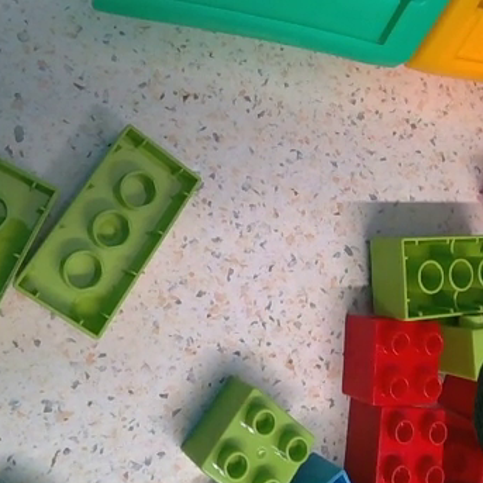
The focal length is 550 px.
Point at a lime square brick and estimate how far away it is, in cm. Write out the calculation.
Location: (245, 444)
Opposite edges: (206, 413), (291, 477)
Span in pixels = sqrt((291 - 206)^2 + (477 - 413)^2) = 106 px
True span: about 3.6 cm
Depth = focal length * true span / span in pixels = 550 * 3.6 / 106 = 18.7 cm
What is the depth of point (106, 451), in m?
0.183
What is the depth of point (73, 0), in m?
0.194
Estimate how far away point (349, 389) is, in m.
0.215
